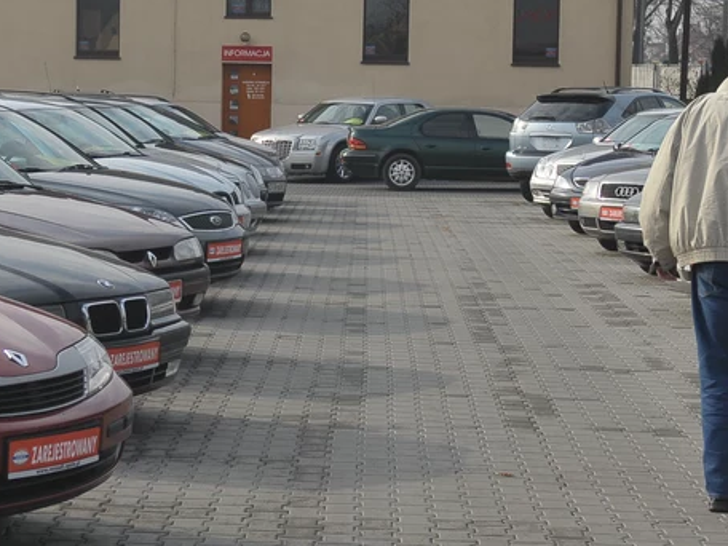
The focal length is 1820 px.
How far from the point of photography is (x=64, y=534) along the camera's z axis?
7281 millimetres

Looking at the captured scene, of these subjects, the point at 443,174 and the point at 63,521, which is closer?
the point at 63,521

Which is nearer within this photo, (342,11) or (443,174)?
(443,174)

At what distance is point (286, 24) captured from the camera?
44505mm

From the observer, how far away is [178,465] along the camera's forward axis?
8812 mm

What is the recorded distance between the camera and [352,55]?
146ft

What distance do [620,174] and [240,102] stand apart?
2400 cm

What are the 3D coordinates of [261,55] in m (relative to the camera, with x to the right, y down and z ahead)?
(-2.52, -5.31, 44.46)

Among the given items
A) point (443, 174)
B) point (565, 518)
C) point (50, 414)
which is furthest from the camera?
point (443, 174)

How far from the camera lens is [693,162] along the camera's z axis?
806 cm

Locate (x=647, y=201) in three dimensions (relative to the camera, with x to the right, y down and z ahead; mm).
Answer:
(1258, -315, 8244)

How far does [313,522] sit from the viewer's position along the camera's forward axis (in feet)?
25.2

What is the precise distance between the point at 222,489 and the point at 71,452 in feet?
6.26

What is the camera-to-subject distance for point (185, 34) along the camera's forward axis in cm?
4464

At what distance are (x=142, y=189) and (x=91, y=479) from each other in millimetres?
7624

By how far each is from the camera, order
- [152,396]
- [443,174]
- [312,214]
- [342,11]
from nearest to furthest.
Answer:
[152,396], [312,214], [443,174], [342,11]

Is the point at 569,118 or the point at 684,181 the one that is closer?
the point at 684,181

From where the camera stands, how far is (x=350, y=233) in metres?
24.5

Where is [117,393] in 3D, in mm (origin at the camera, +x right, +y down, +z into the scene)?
(-949, 464, 6946)

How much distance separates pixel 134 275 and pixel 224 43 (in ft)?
117

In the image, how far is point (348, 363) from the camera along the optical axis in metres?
12.6

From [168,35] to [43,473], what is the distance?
128ft

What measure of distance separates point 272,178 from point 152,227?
44.2 ft
